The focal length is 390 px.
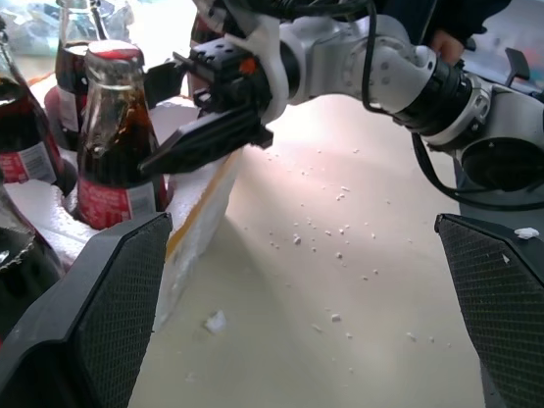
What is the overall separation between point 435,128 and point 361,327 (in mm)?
168

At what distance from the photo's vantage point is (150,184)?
22.8cm

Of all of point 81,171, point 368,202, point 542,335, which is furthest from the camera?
point 368,202

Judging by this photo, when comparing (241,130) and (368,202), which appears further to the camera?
(368,202)

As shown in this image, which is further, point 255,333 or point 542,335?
point 255,333

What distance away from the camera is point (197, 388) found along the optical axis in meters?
0.254

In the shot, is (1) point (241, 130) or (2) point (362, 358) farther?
(2) point (362, 358)

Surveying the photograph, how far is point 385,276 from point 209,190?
18.6 cm

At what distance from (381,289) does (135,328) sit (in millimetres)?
296

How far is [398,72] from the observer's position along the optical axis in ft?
0.893

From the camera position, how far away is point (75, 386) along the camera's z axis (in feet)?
0.194

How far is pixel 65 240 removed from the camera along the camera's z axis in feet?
0.697

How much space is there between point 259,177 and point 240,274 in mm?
132

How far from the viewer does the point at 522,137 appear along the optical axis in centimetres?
28.4

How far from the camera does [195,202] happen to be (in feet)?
0.831

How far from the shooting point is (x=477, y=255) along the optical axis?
0.275ft

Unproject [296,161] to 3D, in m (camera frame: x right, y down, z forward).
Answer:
(0.029, -0.051, 0.459)

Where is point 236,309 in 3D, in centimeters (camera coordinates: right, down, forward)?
(-2.8, 8.2, 30.1)

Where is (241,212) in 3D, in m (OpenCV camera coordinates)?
(-0.030, 0.008, 0.379)

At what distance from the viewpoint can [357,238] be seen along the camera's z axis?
1.258ft

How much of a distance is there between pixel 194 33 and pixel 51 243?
0.944 ft

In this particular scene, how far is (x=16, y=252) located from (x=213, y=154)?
0.118 m

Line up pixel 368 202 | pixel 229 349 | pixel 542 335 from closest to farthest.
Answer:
pixel 542 335, pixel 229 349, pixel 368 202
